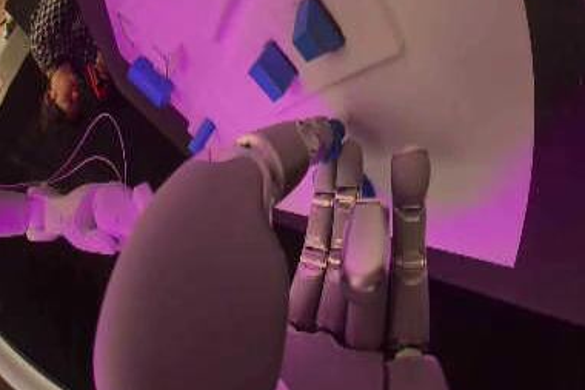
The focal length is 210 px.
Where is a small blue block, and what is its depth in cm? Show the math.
Location: (273, 70)
Edge pixels: (261, 56), (287, 88)
Apparent size = sqrt((287 - 261)**2 + (88 - 56)**2) = 41 px
Physical size ~ 2.0 cm
Distance = focal length * physical size / apparent size = 210 * 2.0 / 41 = 10.2 cm
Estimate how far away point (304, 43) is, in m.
0.073
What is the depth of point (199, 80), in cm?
19.3
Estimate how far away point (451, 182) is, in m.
0.098
